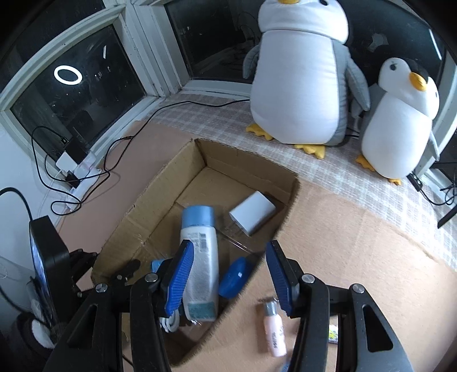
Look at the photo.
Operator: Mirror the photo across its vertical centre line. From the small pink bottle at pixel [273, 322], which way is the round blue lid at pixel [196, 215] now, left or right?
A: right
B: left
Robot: A: right
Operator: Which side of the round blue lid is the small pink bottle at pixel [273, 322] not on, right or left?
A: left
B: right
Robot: A: left
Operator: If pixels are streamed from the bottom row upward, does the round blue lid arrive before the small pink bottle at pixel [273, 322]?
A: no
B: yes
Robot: A: no
